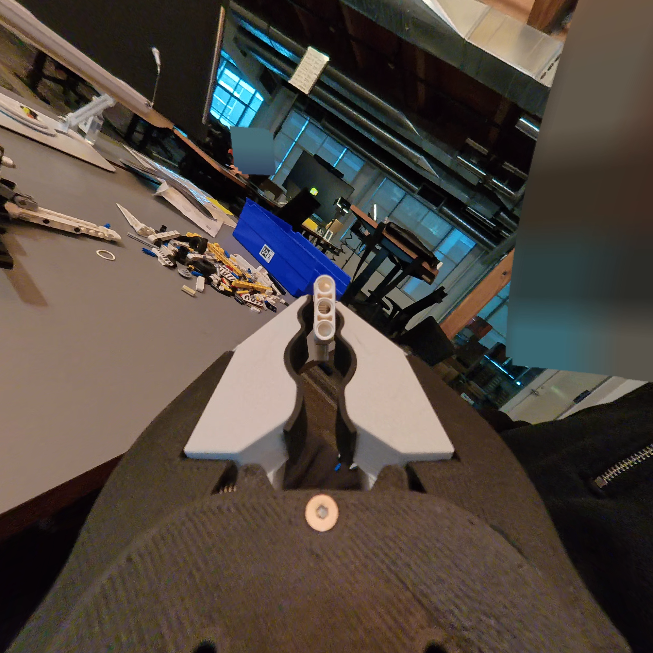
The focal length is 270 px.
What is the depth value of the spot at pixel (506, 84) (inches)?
Roughly 87.7 in.
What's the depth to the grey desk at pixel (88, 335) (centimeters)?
The depth is 20.8 cm.
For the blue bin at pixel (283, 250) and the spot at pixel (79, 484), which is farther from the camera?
I think the blue bin at pixel (283, 250).
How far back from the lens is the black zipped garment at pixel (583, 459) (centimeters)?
Its depth is about 22.4 cm.
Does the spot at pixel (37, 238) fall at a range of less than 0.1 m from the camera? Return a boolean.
false
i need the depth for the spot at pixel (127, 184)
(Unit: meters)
That's 0.516 m.
